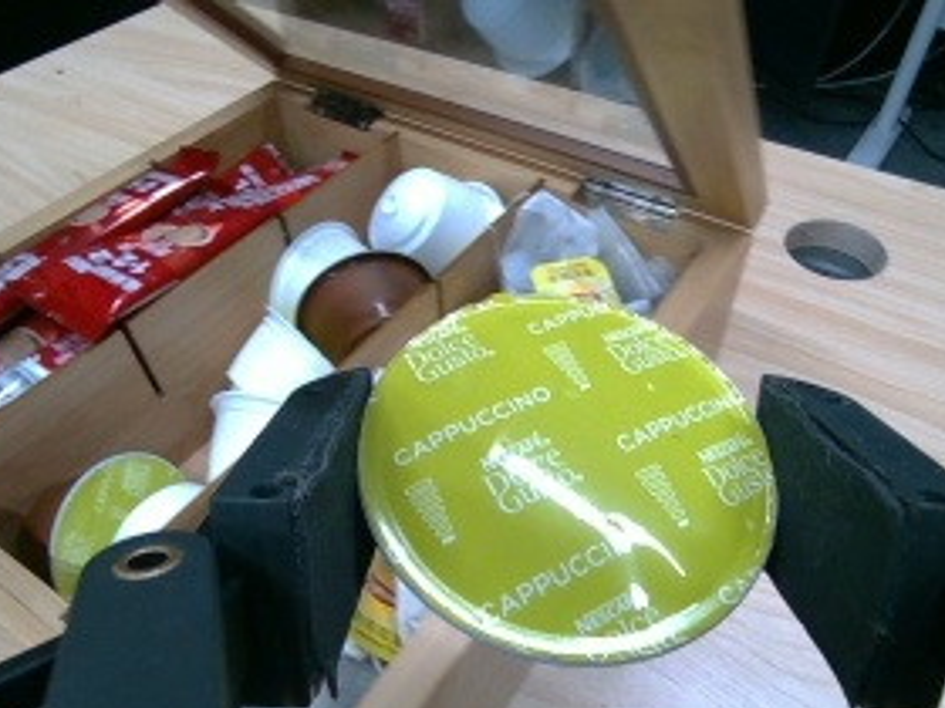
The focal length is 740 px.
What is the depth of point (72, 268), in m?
0.240
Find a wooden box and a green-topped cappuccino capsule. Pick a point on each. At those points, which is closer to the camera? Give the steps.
Wooden box: pixel (497, 126), depth: about 27.3 cm
Green-topped cappuccino capsule: pixel (568, 480), depth: about 7.8 cm
Depths: 7.8 < 27.3
Answer: green-topped cappuccino capsule
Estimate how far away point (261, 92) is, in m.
0.328
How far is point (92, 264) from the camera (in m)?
0.242
